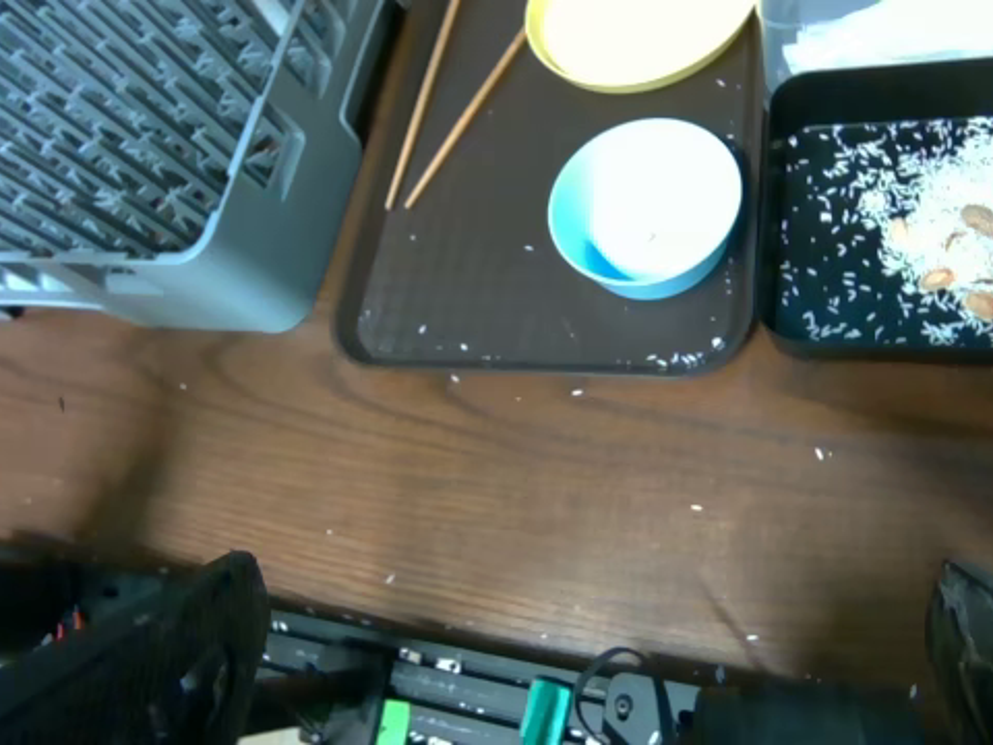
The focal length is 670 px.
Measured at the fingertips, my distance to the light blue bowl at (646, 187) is 39.0cm.
